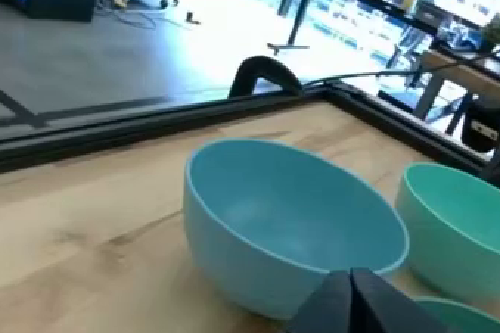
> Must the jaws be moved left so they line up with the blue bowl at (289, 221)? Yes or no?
yes
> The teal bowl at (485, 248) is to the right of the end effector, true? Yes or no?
yes
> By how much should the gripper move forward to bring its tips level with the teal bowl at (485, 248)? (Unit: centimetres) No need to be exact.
22 cm in the pointing direction.
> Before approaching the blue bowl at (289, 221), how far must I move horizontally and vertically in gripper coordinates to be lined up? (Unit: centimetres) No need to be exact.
The gripper should go 2 cm left and 8 cm down.
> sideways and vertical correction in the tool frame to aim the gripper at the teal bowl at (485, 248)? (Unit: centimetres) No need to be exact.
Aligning the claw with the teal bowl at (485, 248) in gripper coordinates takes 12 cm right and 9 cm down.
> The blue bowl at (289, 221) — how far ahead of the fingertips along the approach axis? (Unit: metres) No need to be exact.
Roughly 0.25 m.
